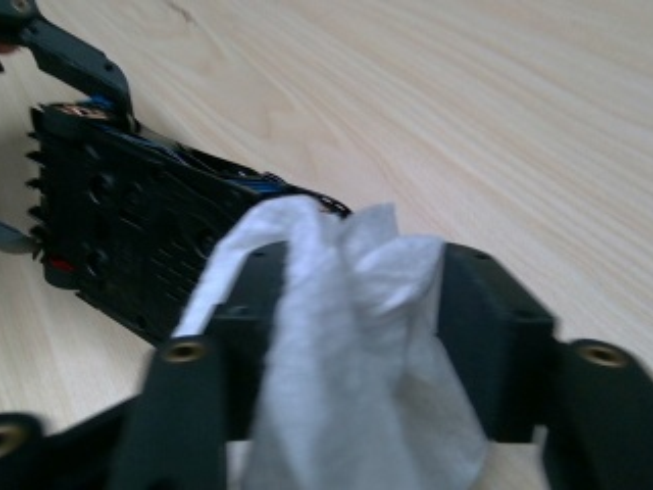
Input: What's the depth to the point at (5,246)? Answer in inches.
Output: 5.7
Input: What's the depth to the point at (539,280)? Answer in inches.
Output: 6.4
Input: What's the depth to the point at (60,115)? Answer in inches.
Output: 5.7
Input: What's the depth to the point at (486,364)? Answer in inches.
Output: 3.0
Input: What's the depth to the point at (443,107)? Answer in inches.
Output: 8.9
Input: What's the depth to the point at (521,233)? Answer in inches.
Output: 6.9
